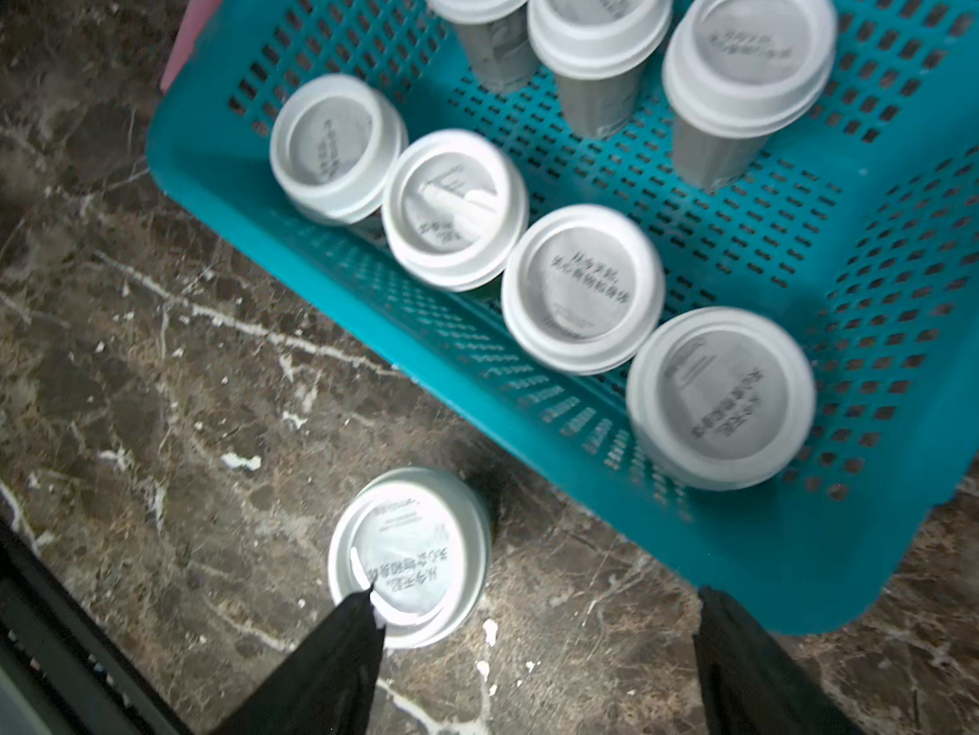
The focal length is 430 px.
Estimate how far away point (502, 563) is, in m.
0.25
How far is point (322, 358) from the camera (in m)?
0.29
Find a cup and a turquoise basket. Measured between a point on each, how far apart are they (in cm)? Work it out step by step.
Cup: pixel (751, 45), depth: about 19.4 cm
Turquoise basket: pixel (903, 230), depth: about 20.2 cm
Offset across the image: about 10.8 cm
Depth offset = 20.2 - 19.4 = 0.8 cm
Straight-line distance = sqrt(offset across the image^2 + depth offset^2) = sqrt(10.8^2 + 0.8^2) = 10.8 cm
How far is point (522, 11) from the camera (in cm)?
23.5
